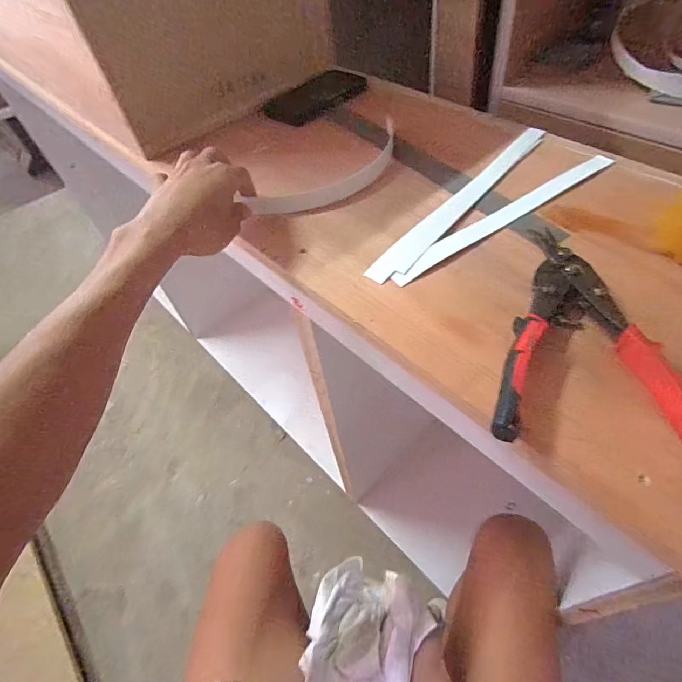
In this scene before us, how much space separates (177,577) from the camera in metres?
1.12

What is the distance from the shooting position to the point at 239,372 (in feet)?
4.70

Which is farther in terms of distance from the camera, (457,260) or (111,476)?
(111,476)

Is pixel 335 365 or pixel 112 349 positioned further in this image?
pixel 335 365

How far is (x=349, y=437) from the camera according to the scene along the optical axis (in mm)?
1167

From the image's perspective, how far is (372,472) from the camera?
1140 mm

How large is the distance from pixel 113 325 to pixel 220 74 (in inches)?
17.71

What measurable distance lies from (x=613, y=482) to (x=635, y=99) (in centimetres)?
75.6

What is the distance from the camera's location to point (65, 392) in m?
0.31

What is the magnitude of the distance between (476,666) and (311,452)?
808mm

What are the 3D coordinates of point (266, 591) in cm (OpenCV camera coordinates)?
(-10.7, 37.3, 64.1)

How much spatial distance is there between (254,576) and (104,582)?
0.73m

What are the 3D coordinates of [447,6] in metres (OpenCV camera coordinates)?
(0.191, -0.592, 0.706)

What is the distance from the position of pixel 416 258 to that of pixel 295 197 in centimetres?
17.6

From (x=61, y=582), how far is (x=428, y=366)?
128.8 centimetres

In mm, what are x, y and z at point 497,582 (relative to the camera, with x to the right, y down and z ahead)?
(197, 298, 508)

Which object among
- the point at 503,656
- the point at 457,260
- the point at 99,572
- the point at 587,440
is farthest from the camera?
the point at 99,572

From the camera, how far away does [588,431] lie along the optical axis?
0.931 feet

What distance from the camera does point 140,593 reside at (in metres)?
1.11

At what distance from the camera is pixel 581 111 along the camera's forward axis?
0.72 metres

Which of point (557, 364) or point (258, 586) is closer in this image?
point (557, 364)

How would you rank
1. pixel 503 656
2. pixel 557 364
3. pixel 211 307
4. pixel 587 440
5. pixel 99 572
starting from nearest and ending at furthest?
pixel 587 440
pixel 557 364
pixel 503 656
pixel 99 572
pixel 211 307

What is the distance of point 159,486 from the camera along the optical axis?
1.26 metres
